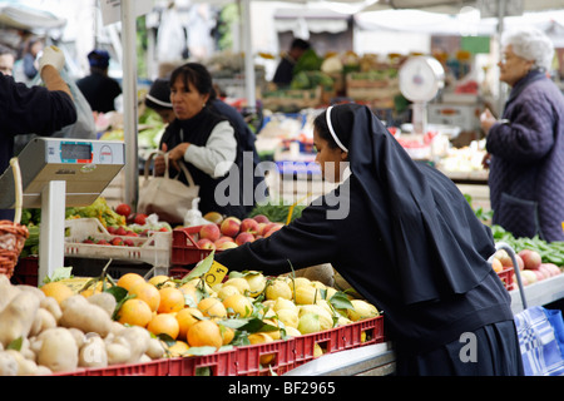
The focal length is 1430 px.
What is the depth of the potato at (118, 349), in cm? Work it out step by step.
Edges: (106, 351), (131, 351)
True span ≈ 6.7 cm
Span in the image = 131 - 106 = 25 px
Distance = focal length · true span / span in the image = 1430 · 6.7 / 25 = 383.2 cm
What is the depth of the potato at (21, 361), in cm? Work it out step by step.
Edges: (5, 352), (34, 375)
True span ≈ 9.1 cm
Span in the image = √((34 - 5)² + (375 - 352)²) = 37 px
Distance = focal length · true span / span in the image = 1430 · 9.1 / 37 = 351.7 cm
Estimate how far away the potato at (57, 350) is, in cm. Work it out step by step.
Edges: (57, 327), (57, 372)
True span ≈ 11.3 cm
Span in the image = 372 - 327 = 45 px
Distance = focal length · true span / span in the image = 1430 · 11.3 / 45 = 359.1 cm
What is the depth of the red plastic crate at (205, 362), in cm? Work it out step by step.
Edges: (166, 367), (237, 361)
True span ≈ 20.4 cm
Span in the image = √((237 - 166)² + (367 - 361)²) = 71 px
Distance = focal length · true span / span in the image = 1430 · 20.4 / 71 = 410.9 cm
